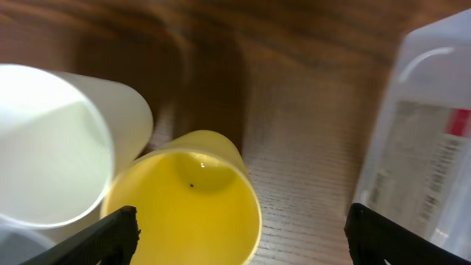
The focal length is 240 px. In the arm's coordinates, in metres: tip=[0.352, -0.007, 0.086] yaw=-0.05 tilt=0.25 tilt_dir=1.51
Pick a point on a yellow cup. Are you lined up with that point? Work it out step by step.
Yellow cup: at (185, 184)
Going straight down, the gripper lands at: (235, 153)
Gap right in the image ≈ -0.040 m
Gap up in the image ≈ -0.028 m
Image right, in the arm's axes = (cos(yaw), sin(yaw)) = (cos(-0.05), sin(-0.05)) = (0.999, -0.050)
Image up, in the arm's axes = (-sin(yaw), cos(yaw)) = (0.050, 0.999)
Move = gap right × image right + gap up × image up = -0.040 × (0.999, -0.050) + (-0.028) × (0.050, 0.999) = (-0.041, -0.026) m
New position = tip + move = (0.352, -0.007) + (-0.041, -0.026) = (0.311, -0.033) m
Length of the move = √((-0.041)² + (-0.026)²) = 0.049 m
Lined up (within 0.02 m)? 0.049 ≥ 0.02, so no
